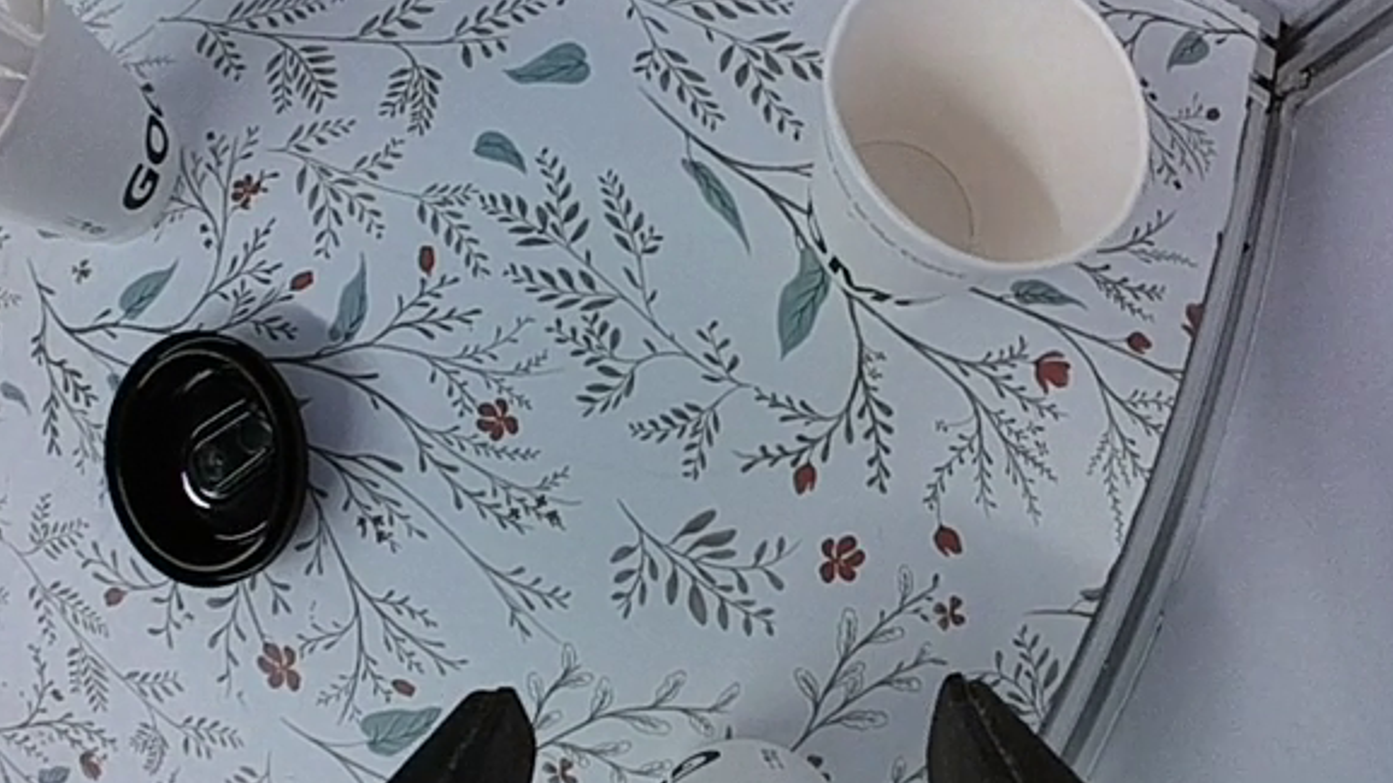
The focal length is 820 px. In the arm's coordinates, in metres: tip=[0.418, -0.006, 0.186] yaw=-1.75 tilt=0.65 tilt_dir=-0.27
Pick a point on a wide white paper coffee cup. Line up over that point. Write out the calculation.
Wide white paper coffee cup: at (982, 155)
Spot straight below the gripper: (688, 570)
Gap right in the picture ≈ 0.102 m
Gap up in the picture ≈ 0.135 m
Picture right, in the arm's axes = (cos(yaw), sin(yaw)) = (cos(-1.75), sin(-1.75)) = (-0.178, -0.984)
Picture up, in the arm's axes = (-sin(yaw), cos(yaw)) = (0.984, -0.178)
Move = gap right * picture right + gap up * picture up = 0.102 * (-0.178, -0.984) + 0.135 * (0.984, -0.178) = (0.115, -0.124) m
New position = tip + move = (0.418, -0.006) + (0.115, -0.124) = (0.533, -0.130) m
Length of the move = sqrt(0.115^2 + (-0.124)^2) = 0.169 m
Already lined up (within 0.02 m)? 0.169 >= 0.02, so no
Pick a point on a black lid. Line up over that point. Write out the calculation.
Black lid: at (206, 432)
Spot straight below the gripper: (688, 570)
Gap right in the picture ≈ -0.178 m
Gap up in the picture ≈ 0.045 m
Picture right, in the arm's axes = (cos(yaw), sin(yaw)) = (cos(-1.75), sin(-1.75)) = (-0.178, -0.984)
Picture up, in the arm's axes = (-sin(yaw), cos(yaw)) = (0.984, -0.178)
Move = gap right * picture right + gap up * picture up = -0.178 * (-0.178, -0.984) + 0.045 * (0.984, -0.178) = (0.076, 0.167) m
New position = tip + move = (0.418, -0.006) + (0.076, 0.167) = (0.494, 0.161) m
Length of the move = sqrt(0.076^2 + 0.167^2) = 0.183 m
Already lined up (within 0.02 m)? 0.183 >= 0.02, so no
